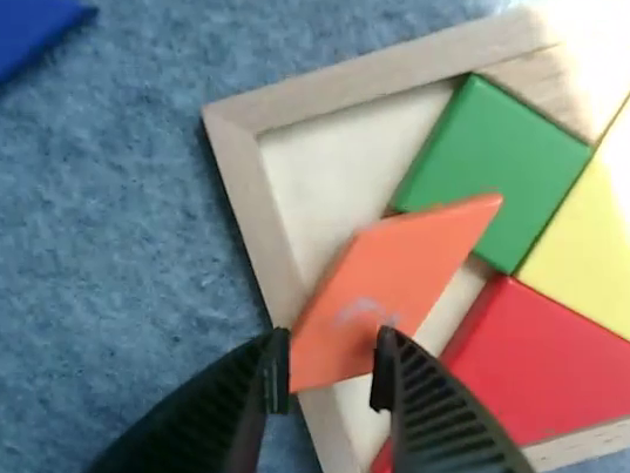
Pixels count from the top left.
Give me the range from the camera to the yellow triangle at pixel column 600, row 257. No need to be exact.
5 inches

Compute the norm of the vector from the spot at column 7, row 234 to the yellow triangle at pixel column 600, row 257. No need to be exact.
6 inches

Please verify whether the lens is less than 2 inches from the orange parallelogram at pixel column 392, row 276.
No

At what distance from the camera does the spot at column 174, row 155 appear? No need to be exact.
5 inches

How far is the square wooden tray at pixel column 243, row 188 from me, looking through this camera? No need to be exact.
5 inches

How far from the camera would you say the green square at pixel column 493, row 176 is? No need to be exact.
5 inches

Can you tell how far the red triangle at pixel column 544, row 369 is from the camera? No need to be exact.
5 inches

